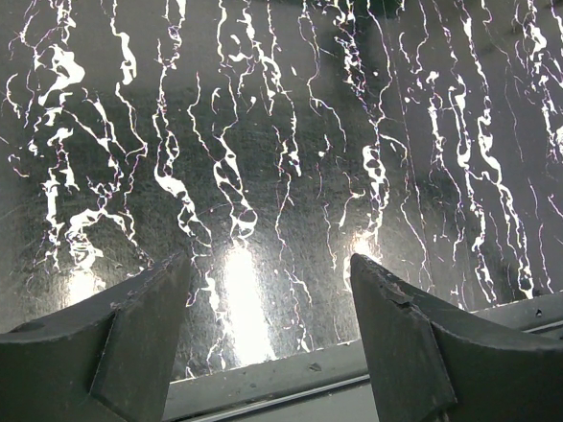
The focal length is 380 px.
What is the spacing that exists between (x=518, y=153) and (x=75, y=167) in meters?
0.518

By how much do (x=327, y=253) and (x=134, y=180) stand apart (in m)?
0.200

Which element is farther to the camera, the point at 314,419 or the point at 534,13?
the point at 534,13

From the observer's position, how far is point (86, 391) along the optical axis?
6.6 centimetres

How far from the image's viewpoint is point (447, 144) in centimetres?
45.3

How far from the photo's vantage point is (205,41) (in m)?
0.378

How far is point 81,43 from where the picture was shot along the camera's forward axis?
0.341 meters

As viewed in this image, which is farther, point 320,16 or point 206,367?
point 320,16

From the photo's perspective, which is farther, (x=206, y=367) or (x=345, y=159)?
(x=345, y=159)

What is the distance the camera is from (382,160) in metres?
0.421

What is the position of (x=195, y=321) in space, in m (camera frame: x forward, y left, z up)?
(0.337, 0.078, -0.100)

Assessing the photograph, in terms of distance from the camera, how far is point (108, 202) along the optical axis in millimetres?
329

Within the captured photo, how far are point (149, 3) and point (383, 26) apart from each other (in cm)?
26.8

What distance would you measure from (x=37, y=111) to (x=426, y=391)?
367 millimetres

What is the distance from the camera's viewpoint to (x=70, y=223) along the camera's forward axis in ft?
1.040

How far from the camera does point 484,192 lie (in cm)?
46.0

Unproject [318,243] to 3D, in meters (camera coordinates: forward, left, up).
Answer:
(0.384, -0.038, -0.033)
